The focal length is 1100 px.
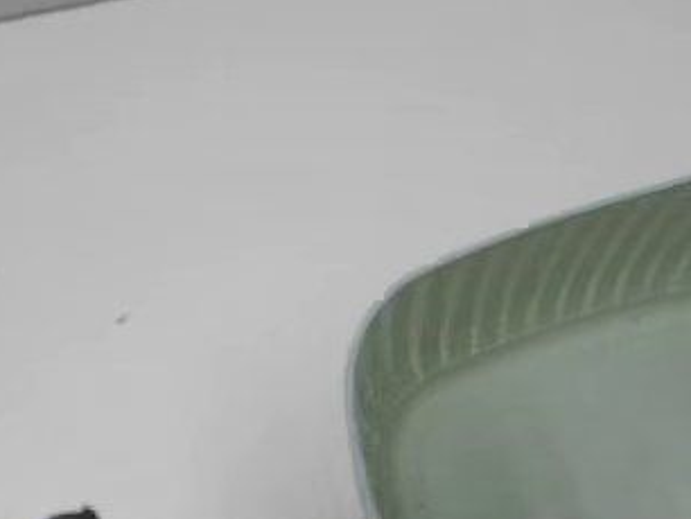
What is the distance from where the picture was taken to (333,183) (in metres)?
0.386

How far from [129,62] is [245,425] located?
0.138m

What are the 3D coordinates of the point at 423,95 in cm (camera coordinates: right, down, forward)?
(2.8, -5.9, 40.1)

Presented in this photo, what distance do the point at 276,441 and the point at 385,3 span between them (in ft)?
0.553

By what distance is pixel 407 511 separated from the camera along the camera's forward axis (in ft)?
1.136

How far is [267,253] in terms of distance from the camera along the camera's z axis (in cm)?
37.5

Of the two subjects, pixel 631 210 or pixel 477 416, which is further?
pixel 477 416

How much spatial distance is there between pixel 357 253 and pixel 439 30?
9.4 cm

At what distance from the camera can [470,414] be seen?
0.359 meters

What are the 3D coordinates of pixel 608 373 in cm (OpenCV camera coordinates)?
(8.8, 3.8, 36.6)

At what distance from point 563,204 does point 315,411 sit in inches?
4.52

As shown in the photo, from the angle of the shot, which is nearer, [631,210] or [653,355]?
[631,210]

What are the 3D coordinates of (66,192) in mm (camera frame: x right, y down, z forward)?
(-94, -22, 380)

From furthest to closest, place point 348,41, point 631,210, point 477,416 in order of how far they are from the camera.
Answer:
point 348,41, point 477,416, point 631,210

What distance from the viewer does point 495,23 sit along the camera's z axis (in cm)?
41.4

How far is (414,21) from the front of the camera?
1.351 feet

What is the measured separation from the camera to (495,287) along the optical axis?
332 millimetres

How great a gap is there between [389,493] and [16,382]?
123mm

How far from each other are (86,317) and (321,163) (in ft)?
0.312

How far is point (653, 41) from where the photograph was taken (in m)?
0.414

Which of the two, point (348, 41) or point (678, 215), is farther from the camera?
point (348, 41)

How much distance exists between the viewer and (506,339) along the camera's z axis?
0.367m

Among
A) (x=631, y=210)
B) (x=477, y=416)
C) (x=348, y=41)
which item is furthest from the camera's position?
(x=348, y=41)
